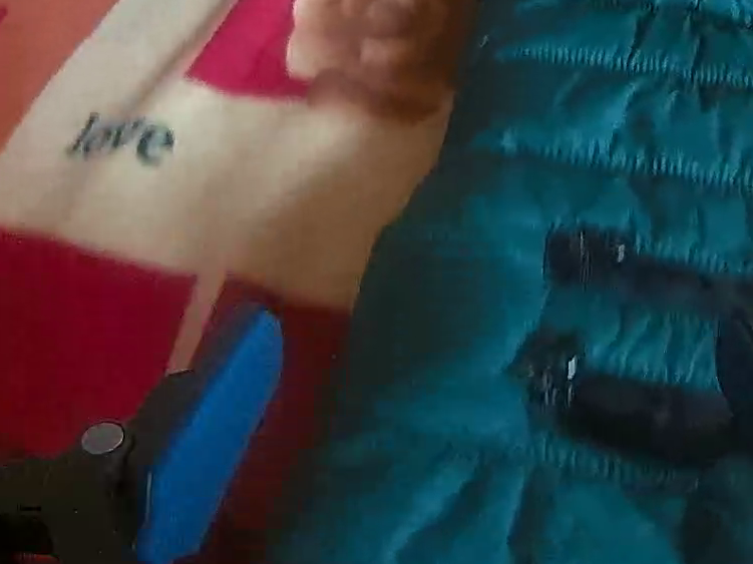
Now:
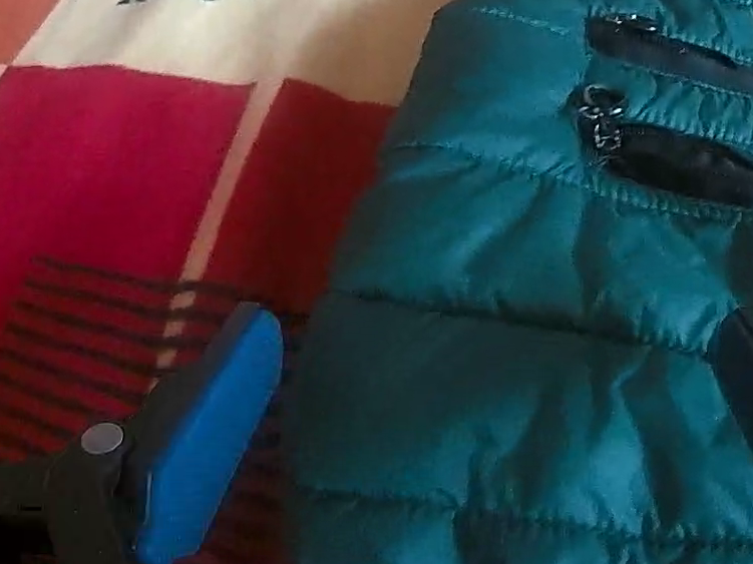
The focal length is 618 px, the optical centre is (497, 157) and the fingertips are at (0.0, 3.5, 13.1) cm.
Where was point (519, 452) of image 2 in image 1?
out of view
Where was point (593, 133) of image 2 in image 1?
[542, 394]
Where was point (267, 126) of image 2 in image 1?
[209, 329]
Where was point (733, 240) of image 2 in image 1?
[686, 509]
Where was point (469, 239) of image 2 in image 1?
[402, 526]
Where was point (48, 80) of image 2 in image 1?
out of view
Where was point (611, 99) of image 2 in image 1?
[567, 347]
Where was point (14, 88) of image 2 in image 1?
out of view
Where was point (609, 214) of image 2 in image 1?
[550, 496]
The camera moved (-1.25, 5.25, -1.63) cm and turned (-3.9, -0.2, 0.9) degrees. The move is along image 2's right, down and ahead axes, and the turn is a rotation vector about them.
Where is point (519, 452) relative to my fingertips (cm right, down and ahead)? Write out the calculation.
In image 1: out of view, so can't triangulate
Estimated depth: about 11.0 cm
Right of the camera: about 0.4 cm
Down from the camera: about 5.7 cm
From the fingertips = (right, down, depth) - fingertips = (0.4, 5.7, 11.0) - (0.0, 3.5, 13.1) = (0.4, 2.2, -2.1) cm
Is that point where the fingertips would close? maybe
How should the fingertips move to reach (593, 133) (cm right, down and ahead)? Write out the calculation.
In image 1: (542, 394)
Lens distortion: small
Without the rotation = (542, 394) rotated by (3.9, 0.2, -0.9) degrees = (546, 346)
Disparity in y = 346 - 133 = 213 px
Pixels from centre = 346 - 157 = 189 px
Depth = (focal length * move down - pixels from centre * move ahead) / disparity = (618 * 5.25 - 189 * (-1.63)) / 213 = (3244.5 - (-308.07)) / 213 = 3552.57 / 213 = 16.7 cm
Right of the camera = (x - centre x) * depth / focal length = (593 - 497) * 16.7 / 618 = 2.6 cm
Down from the camera = (y - centre y) * depth / focal length = (133 - 157) * 16.7 / 618 = -0.6 cm
From the fingertips = (right, down, depth) - fingertips = (2.6, -0.6, 16.7) - (0.0, 3.5, 13.1) = (2.6, -4.1, 3.6) cm
Is that point where the fingertips would close? no
